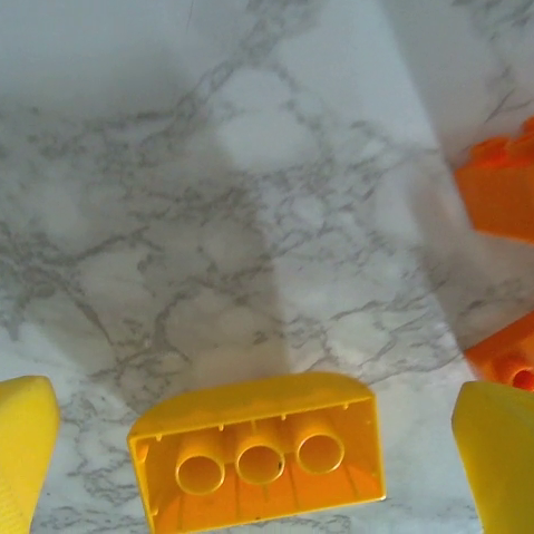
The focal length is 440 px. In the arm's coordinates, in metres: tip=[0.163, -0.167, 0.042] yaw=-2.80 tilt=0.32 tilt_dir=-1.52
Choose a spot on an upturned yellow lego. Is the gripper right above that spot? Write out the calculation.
Upturned yellow lego: at (258, 456)
Spot straight below the gripper: (244, 341)
Offset right in the image ≈ 0.003 m
Offset up in the image ≈ -0.025 m
Image right, in the arm's axes = (cos(yaw), sin(yaw)) = (cos(-2.80), sin(-2.80)) = (-0.942, -0.335)
Image up, in the arm's axes = (-sin(yaw), cos(yaw)) = (0.335, -0.942)
Move = offset right · image right + offset up · image up = 0.003 · (-0.942, -0.335) + (-0.025) · (0.335, -0.942) = (-0.011, 0.023) m
New position = tip + move = (0.163, -0.167) + (-0.011, 0.023) = (0.152, -0.144) m
Distance to move = √((-0.011)² + 0.023²) = 0.025 m
Lined up (within 0.02 m)? 0.025 ≥ 0.02, so no
